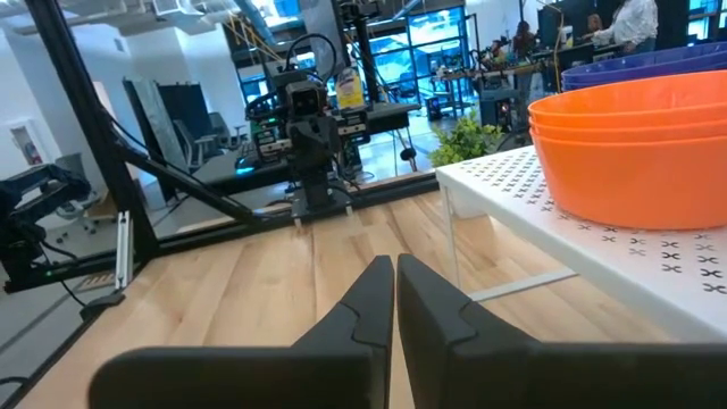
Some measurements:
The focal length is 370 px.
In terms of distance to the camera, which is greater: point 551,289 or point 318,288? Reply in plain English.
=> Depth comparison of point 551,289 and point 318,288: the farther is point 318,288.
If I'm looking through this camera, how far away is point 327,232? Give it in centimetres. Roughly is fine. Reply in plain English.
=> Relative to the camera, point 327,232 sits at a depth of 68 centimeters.
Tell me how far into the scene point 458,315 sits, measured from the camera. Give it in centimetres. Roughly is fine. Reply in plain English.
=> The z-distance from the camera to point 458,315 is 7 centimeters.
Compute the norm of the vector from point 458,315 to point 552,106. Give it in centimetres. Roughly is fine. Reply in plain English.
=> Straight-line distance, point 458,315 to point 552,106: 22 centimeters.
